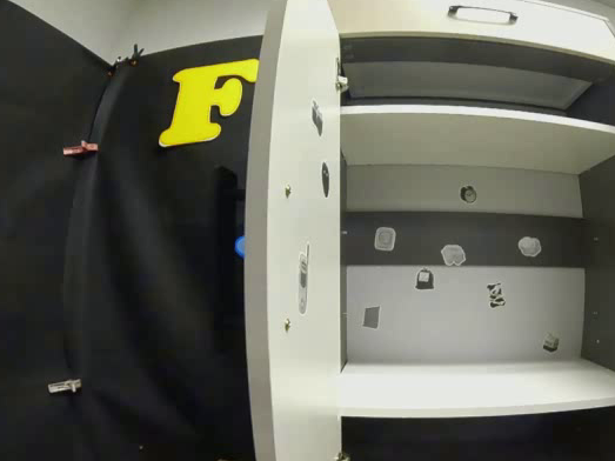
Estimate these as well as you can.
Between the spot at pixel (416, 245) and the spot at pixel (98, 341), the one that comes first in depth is the spot at pixel (416, 245).
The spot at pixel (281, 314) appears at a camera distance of 22.6 cm.
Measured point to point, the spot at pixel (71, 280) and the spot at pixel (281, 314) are 87.5 cm apart.
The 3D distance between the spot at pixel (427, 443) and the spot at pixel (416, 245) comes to 45.2 cm.
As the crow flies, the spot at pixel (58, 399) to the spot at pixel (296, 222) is 90.2 cm.
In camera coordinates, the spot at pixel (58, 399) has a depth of 71.7 cm.
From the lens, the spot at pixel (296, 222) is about 27.5 cm away.
